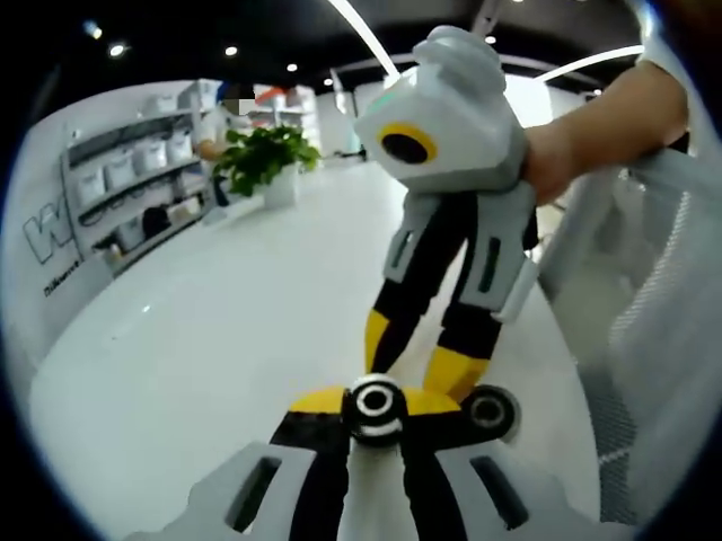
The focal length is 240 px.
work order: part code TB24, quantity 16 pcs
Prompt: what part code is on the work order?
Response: TB24

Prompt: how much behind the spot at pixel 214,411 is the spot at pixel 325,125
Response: Around 4058 mm

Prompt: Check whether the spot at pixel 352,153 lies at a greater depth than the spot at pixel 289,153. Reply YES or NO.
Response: YES

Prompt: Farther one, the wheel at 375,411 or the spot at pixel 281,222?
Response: The spot at pixel 281,222

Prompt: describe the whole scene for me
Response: two grey, black and yellow grippers meet over a long white table, with a bare arm reaching in from the right behind one of them. small round metal parts sit at the fingertips, and a leafy potted plant stands farther back. shelves of bins line the wall on the left, and the dark ceiling has bright lights.

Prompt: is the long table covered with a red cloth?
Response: no, it's bare and white

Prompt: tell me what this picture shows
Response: a fisheye view of two grippers with black and yellow fingertips over a white table, one of them holding a small round metal part.

